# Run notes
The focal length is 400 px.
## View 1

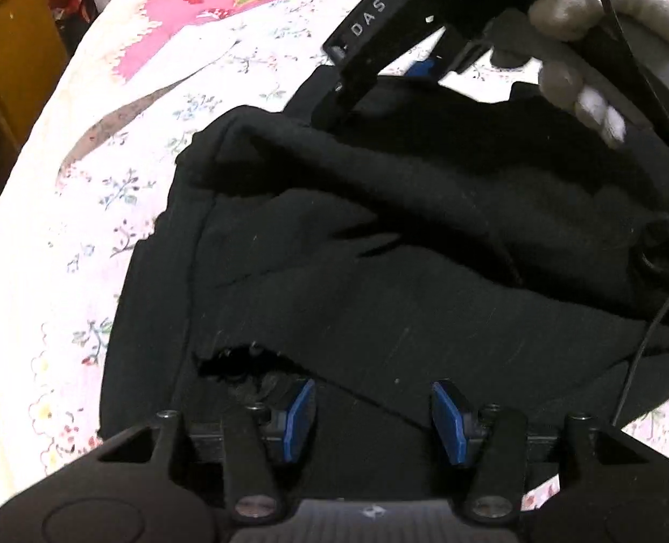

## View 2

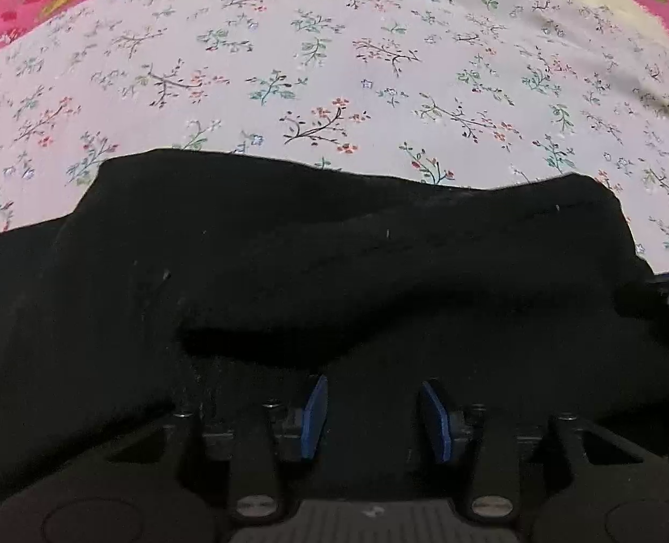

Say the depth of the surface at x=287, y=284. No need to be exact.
Measured from the camera, the surface at x=287, y=284 is 6 inches away.
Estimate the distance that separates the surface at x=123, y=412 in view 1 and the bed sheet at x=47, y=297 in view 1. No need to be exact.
The surface at x=123, y=412 in view 1 and the bed sheet at x=47, y=297 in view 1 sit about 4 inches from each other.
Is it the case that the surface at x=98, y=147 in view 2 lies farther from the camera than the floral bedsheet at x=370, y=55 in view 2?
no
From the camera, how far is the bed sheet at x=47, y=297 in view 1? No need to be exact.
The scene depth at the bed sheet at x=47, y=297 in view 1 is 8 inches.
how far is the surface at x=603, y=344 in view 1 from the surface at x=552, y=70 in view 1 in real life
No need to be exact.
The real-world distance between the surface at x=552, y=70 in view 1 and the surface at x=603, y=344 in view 1 is approximately 5 inches.
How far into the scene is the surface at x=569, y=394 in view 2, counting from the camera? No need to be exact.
Seen from the camera, the surface at x=569, y=394 in view 2 lies at a depth of 5 inches.
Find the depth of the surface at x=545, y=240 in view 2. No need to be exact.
In camera coordinates, the surface at x=545, y=240 in view 2 has a depth of 6 inches.
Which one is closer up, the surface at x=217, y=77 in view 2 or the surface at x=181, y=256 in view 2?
Checking the surface at x=217, y=77 in view 2 against the surface at x=181, y=256 in view 2, the one with less depth is the surface at x=181, y=256 in view 2.
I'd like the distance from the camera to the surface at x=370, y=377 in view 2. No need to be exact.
From where the picture was taken, the surface at x=370, y=377 in view 2 is about 6 inches away.
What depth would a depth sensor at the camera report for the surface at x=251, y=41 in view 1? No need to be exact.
The surface at x=251, y=41 in view 1 is at a depth of 15 inches.
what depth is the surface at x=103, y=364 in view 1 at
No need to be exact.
The distance from the camera to the surface at x=103, y=364 in view 1 is 7 inches.
